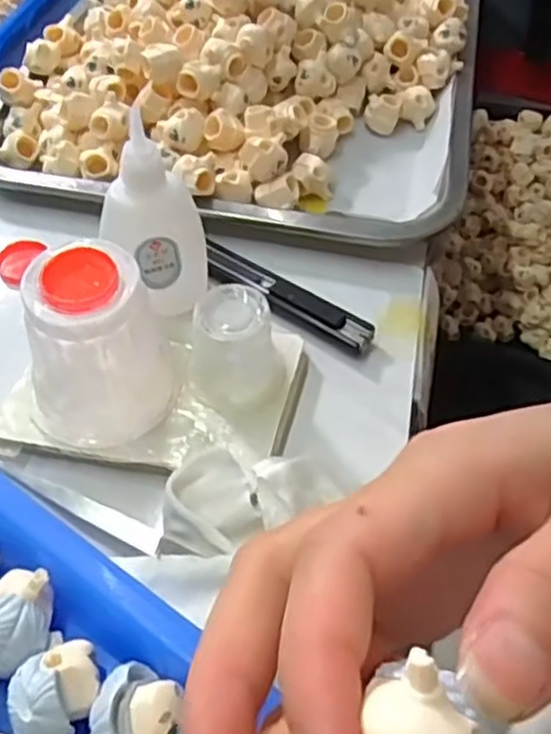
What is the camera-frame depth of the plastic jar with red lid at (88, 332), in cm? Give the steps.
Edge pixels: (98, 240), (98, 448)
True size across the view ≈ 7.6 cm
Apparent size = 448 - 240 = 208 px
Focal length ≈ 720 px
Distance = focal length · true size / apparent size = 720 · 7.6 / 208 = 26.3 cm
